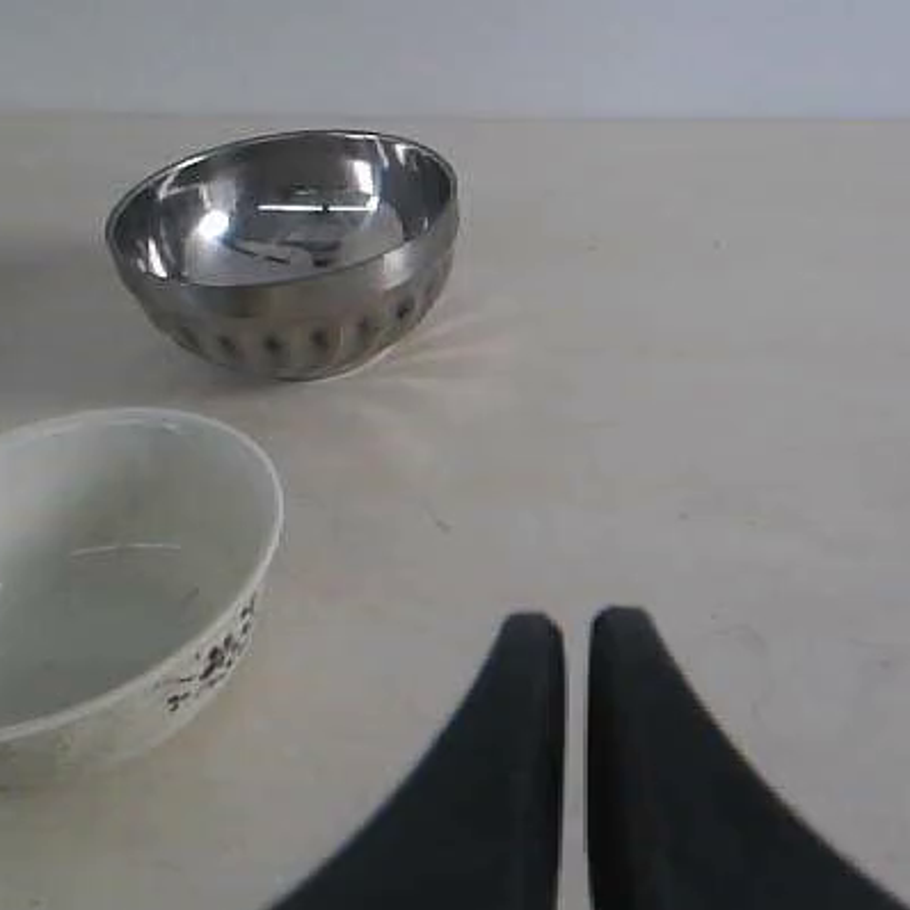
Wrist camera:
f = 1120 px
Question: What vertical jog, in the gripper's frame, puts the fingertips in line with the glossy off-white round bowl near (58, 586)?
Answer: Down 114 mm.

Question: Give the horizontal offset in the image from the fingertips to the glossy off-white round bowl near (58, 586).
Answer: Left 164 mm.

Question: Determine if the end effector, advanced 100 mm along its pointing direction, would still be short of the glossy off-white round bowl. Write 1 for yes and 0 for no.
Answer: 1

